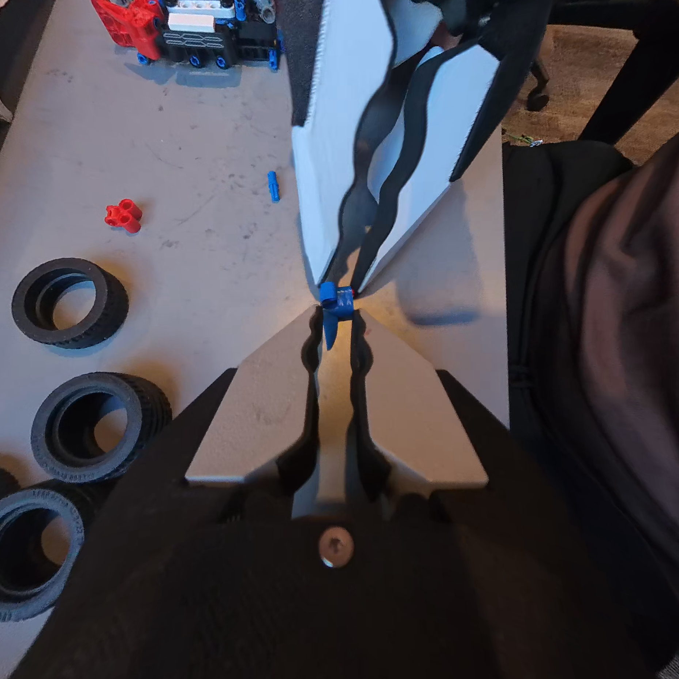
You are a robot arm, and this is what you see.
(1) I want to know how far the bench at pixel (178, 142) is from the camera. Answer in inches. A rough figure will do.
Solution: 7 in.
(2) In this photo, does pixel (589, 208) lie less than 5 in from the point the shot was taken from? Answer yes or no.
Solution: No.
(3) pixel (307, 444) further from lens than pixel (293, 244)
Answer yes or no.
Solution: No.
